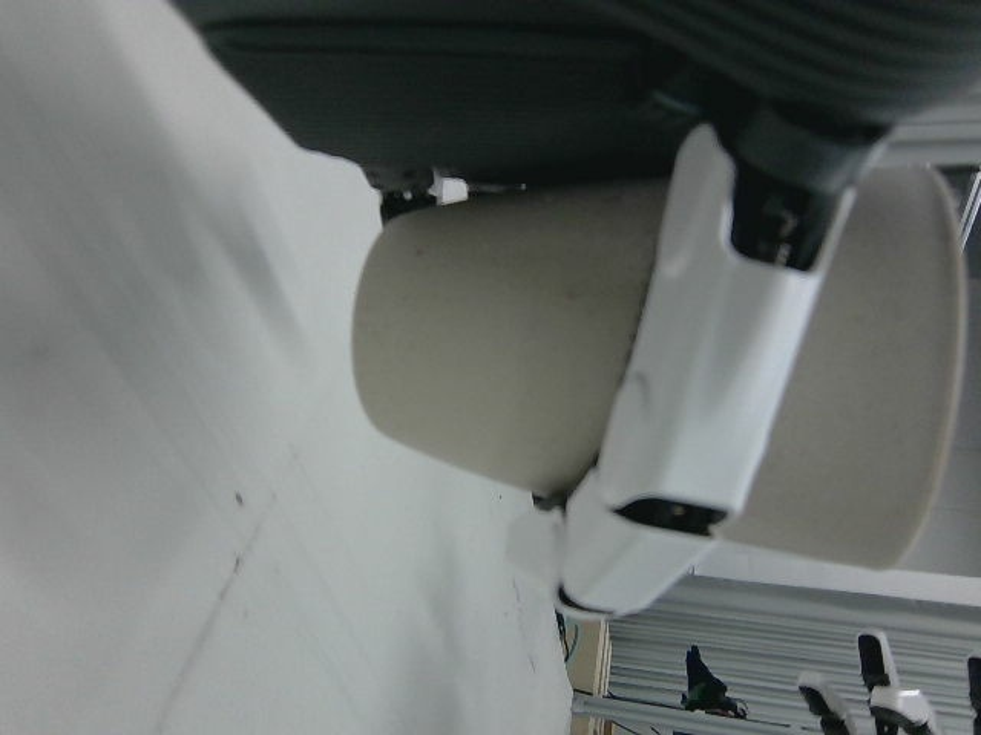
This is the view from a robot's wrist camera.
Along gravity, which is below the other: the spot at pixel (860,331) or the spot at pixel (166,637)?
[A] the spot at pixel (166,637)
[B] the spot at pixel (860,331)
A
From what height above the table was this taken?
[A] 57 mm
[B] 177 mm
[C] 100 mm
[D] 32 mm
B
